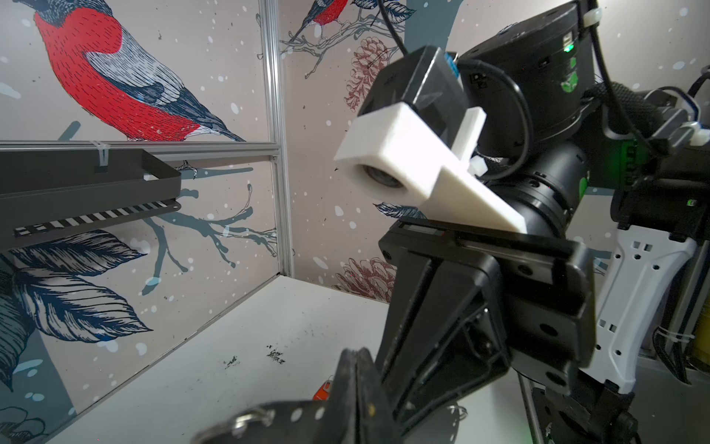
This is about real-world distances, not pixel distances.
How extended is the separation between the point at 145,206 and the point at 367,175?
0.472 metres

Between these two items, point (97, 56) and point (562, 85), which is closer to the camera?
point (562, 85)

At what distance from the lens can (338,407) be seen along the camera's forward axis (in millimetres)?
66

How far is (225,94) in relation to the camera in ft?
2.175

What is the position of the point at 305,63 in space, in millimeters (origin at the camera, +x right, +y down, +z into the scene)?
(-140, -418, 727)

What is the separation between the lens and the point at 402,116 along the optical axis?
7.8cm

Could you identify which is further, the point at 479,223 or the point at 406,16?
the point at 406,16

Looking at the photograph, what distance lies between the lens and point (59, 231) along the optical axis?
0.318m

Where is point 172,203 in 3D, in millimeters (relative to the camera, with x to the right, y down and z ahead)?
(-323, -22, 445)

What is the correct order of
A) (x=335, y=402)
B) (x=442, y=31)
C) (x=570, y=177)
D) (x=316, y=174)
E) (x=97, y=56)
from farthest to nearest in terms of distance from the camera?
1. (x=316, y=174)
2. (x=442, y=31)
3. (x=97, y=56)
4. (x=570, y=177)
5. (x=335, y=402)

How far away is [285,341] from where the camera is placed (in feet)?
1.960

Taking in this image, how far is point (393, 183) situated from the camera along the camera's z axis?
0.091m

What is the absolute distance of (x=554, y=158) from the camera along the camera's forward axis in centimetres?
15.9

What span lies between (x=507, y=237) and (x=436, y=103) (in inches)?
2.63

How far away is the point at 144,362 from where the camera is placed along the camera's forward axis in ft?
1.797

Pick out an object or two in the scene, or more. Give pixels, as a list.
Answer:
- metal ring (250, 417)
- red-orange tag (323, 390)

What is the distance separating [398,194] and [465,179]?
26 millimetres

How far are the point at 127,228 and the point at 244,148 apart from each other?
0.321 metres
